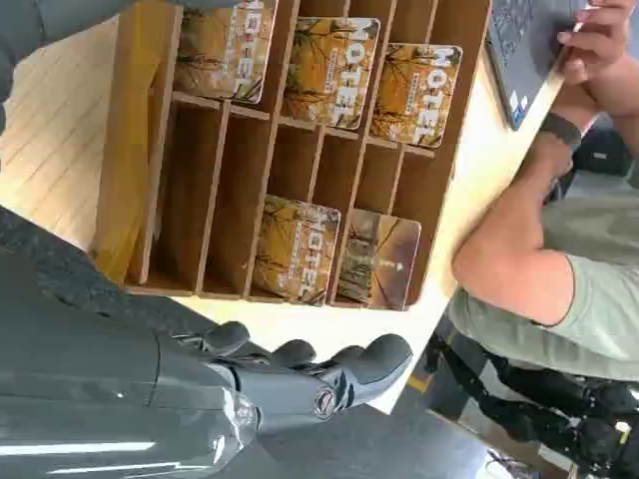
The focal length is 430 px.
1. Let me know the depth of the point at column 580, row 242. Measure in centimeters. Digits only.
71.6
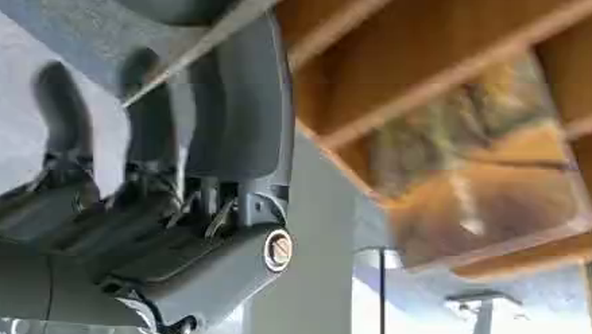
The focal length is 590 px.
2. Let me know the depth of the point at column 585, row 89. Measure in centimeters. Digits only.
14.4
